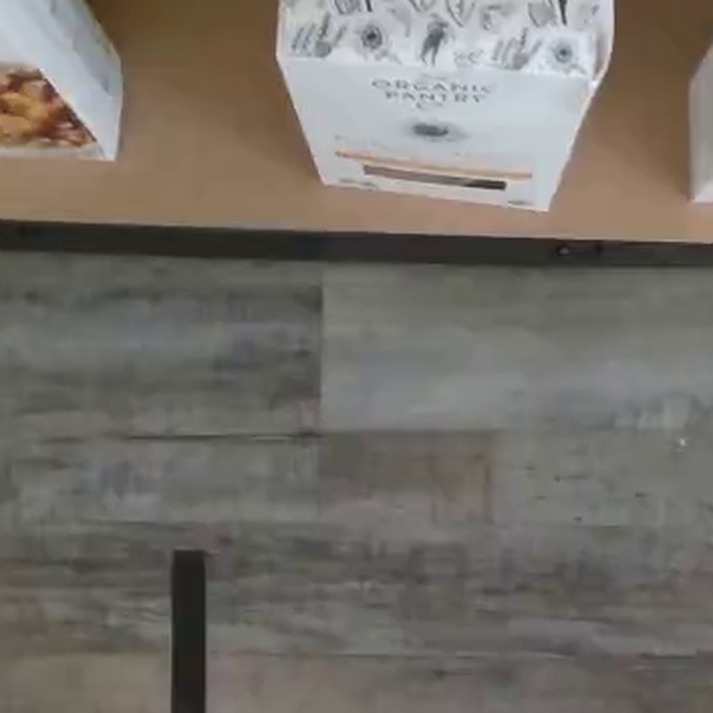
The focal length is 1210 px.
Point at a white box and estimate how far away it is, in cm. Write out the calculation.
Pixel: (446, 37)
Edges: (278, 35), (603, 72)
Size in pixels = √((603 - 278)² + (72 - 35)²) = 327 px
True size ≈ 12.1 cm
Distance = focal length · true size / size in pixels = 1210 · 12.1 / 327 = 44.8 cm
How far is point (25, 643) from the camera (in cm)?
67.7
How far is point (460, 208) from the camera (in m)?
0.629
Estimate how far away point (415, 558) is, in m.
0.681
